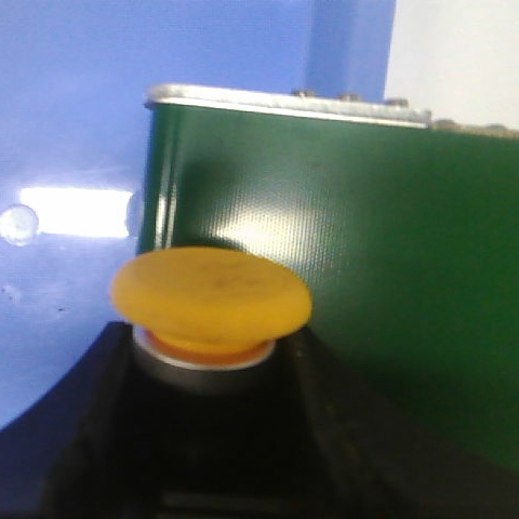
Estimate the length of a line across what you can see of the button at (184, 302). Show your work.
True span ~ 4.3 cm
Opposite edges: (112, 302), (311, 302)
Span in the image = 311 - 112 = 199 px
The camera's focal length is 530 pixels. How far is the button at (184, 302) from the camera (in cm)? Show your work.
Depth = focal length * true span / span in the image = 530 * 4.3 / 199 = 11.5 cm
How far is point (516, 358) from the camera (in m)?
0.159
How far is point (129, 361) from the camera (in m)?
0.110
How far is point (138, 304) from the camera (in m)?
0.109
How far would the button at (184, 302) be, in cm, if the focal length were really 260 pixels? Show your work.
Depth = focal length * true span / span in the image = 260 * 4.3 / 199 = 5.6 cm
